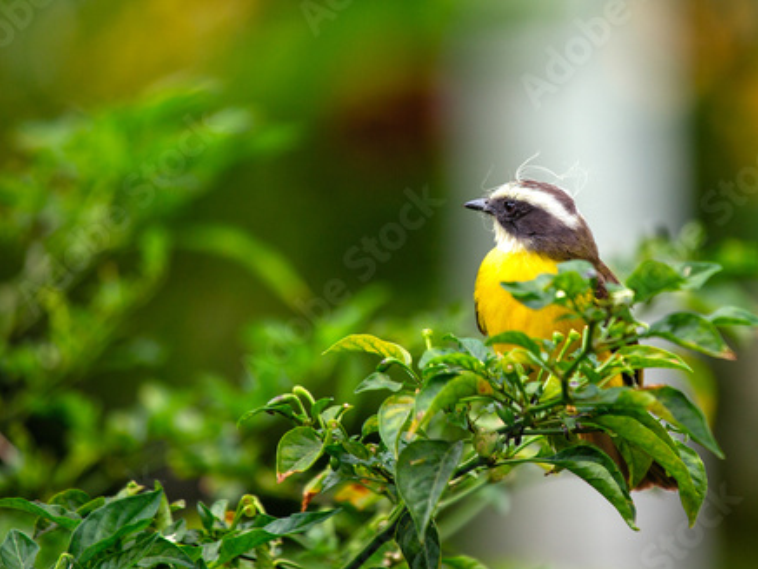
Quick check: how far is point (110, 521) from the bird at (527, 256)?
Roughly 25.1 cm in a straight line.
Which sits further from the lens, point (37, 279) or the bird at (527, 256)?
Point (37, 279) sits farther back.
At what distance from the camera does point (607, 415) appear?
47.8 cm.
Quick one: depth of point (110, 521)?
Around 48.9 cm.
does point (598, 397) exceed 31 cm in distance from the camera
Yes
